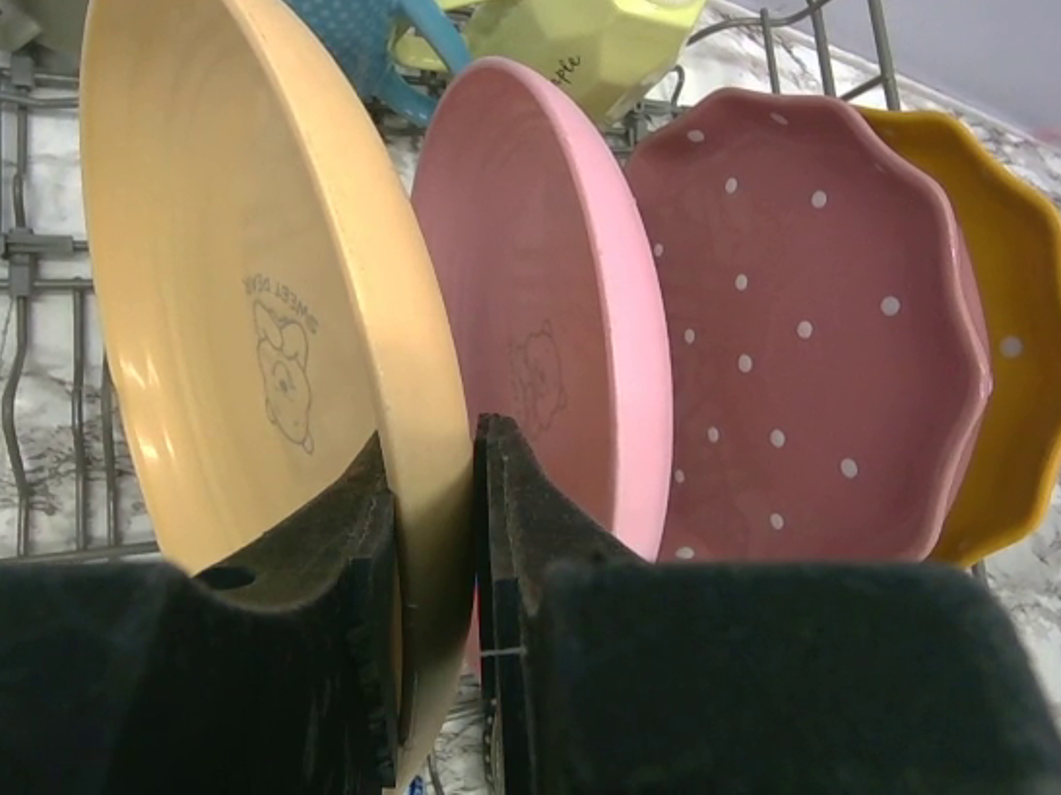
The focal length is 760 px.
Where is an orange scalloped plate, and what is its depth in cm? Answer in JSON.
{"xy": [1015, 367], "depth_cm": 25.1}
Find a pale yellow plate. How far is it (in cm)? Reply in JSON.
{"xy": [229, 291], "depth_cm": 21.5}
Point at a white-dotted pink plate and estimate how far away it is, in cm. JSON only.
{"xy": [811, 330], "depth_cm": 26.5}
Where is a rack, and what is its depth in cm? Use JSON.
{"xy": [22, 266], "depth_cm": 28.1}
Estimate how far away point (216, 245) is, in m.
0.21
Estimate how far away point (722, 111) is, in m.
0.29
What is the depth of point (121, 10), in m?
0.18
